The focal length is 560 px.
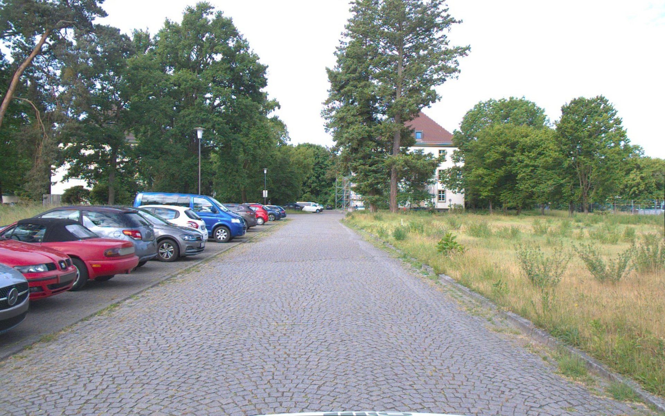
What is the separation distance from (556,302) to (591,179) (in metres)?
52.1

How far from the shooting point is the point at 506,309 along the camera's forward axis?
27.5 feet

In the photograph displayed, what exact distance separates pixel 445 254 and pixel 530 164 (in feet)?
175

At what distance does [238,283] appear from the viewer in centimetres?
1100

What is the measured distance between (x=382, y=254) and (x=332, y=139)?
5032cm

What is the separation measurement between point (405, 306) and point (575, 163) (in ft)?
167

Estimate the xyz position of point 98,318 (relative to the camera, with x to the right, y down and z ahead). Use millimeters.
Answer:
(-3469, 1567, 8118)

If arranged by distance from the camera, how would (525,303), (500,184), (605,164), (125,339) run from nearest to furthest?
(125,339) < (525,303) < (605,164) < (500,184)

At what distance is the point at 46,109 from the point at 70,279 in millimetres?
45731

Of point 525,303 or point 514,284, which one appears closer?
point 525,303

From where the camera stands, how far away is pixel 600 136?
2040 inches

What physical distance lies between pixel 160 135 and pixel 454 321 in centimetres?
7093

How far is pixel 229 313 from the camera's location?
7892 mm

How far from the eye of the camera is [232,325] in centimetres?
720

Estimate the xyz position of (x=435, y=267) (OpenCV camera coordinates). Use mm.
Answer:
(2243, 1378, 12795)

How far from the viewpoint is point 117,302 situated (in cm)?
912

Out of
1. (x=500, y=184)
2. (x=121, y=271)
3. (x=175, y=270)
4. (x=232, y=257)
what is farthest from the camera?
(x=500, y=184)

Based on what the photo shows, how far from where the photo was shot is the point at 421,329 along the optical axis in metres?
7.12

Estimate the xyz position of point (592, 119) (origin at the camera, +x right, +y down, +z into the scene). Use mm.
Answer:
(23843, -7651, 52462)

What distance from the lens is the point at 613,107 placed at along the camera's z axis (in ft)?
175

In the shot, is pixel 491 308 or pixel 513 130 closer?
pixel 491 308

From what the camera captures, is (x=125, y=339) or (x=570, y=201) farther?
(x=570, y=201)

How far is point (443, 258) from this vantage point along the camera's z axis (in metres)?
14.4
